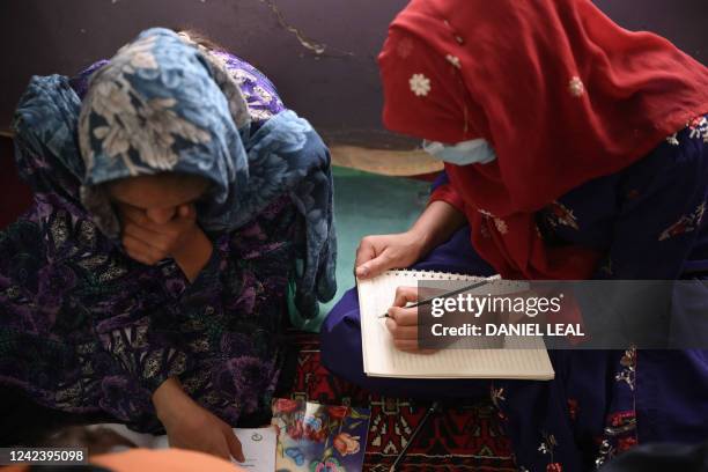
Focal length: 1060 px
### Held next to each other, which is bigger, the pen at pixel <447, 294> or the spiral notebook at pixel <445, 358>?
The spiral notebook

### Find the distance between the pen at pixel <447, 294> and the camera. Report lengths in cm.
About 115.1 cm

